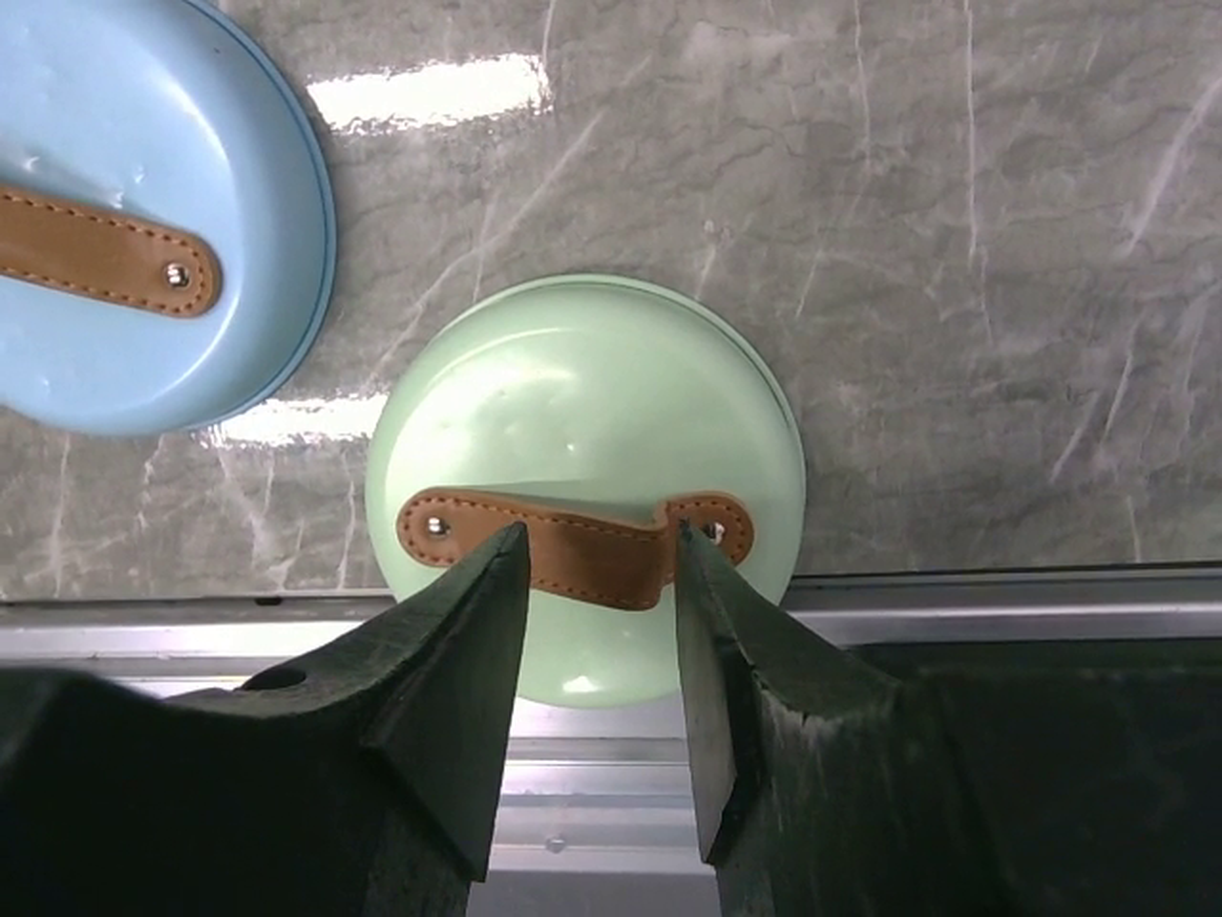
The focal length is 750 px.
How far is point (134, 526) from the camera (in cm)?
21.5
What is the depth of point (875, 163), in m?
0.169
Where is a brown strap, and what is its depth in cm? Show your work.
Position in the image: (96, 253)
Endpoints: (94, 299), (116, 214)
Apparent size = sqrt((116 - 94)^2 + (299 - 214)^2) = 88 px
Actual size ≈ 1.9 cm
Depth = focal length * actual size / apparent size = 750 * 1.9 / 88 = 16.2 cm
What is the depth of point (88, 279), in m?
0.161
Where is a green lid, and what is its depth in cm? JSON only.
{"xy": [587, 392], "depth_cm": 15.9}
